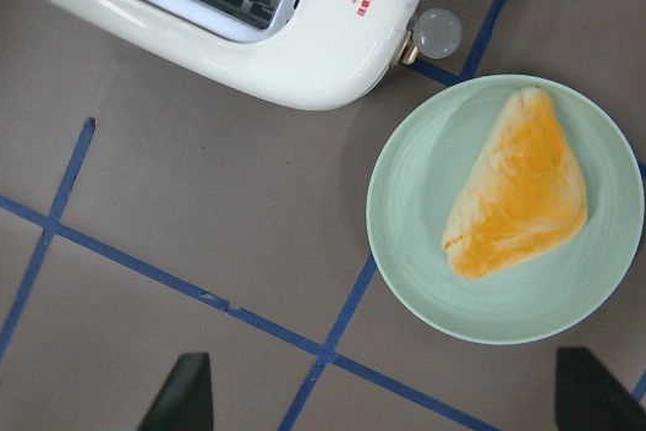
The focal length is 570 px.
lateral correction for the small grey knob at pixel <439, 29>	38mm right.
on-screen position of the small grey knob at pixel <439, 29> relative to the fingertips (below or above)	Above.
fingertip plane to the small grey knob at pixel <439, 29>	129mm.
